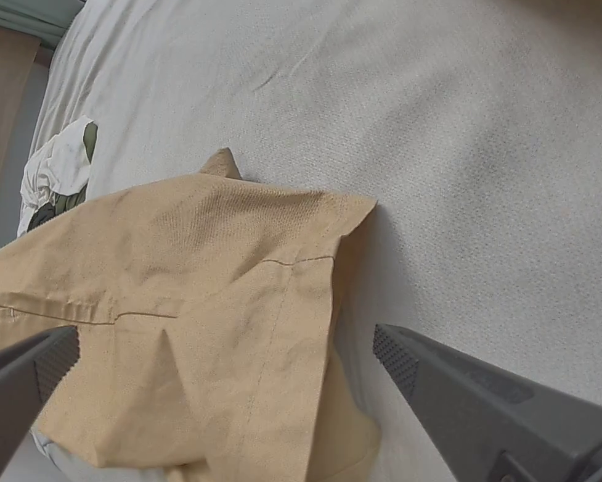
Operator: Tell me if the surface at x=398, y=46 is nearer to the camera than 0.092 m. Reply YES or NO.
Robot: NO
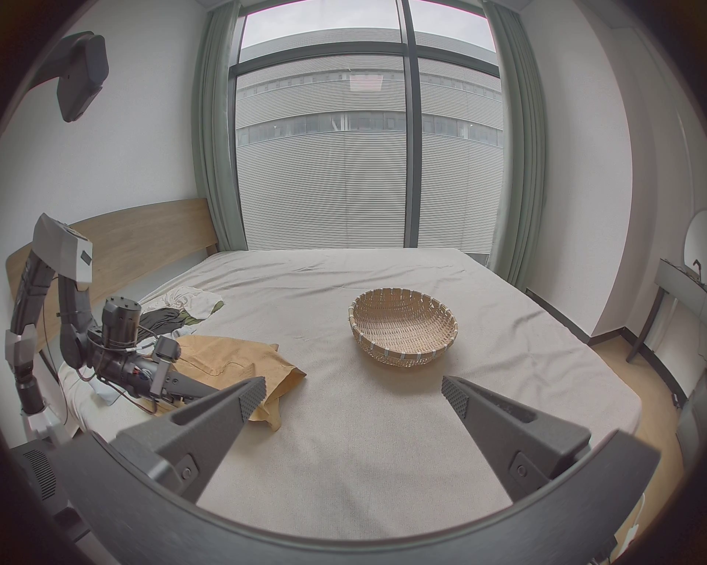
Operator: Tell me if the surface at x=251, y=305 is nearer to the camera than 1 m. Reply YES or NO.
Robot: YES
